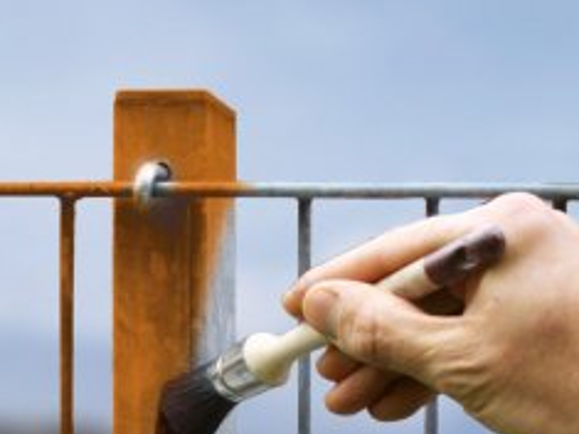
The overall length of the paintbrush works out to 155 millimeters.
